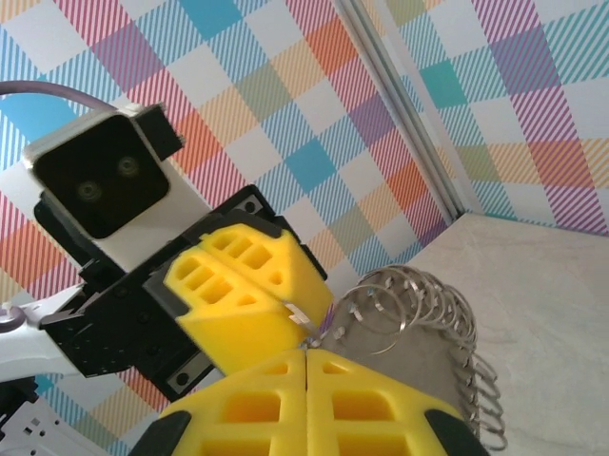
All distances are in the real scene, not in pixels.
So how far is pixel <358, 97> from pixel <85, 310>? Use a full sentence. The actual distance between pixel <358, 97> and pixel <85, 310> is close to 30 inches.
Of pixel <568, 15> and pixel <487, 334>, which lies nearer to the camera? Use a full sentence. Of pixel <568, 15> and pixel <487, 334>, the lower depth value goes to pixel <568, 15>.
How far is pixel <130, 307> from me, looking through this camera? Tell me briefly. The camera is separated from pixel <130, 307> by 6 inches.
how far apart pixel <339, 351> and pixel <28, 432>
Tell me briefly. Pixel <339, 351> and pixel <28, 432> sit about 17 inches from each other.
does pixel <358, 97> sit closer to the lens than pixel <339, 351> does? No.
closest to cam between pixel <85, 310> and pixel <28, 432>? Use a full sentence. When pixel <85, 310> and pixel <28, 432> are compared by distance to the camera, the closer is pixel <85, 310>.
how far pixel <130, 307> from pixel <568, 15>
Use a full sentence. Taking depth into account, pixel <130, 307> and pixel <568, 15> are 23 inches apart.
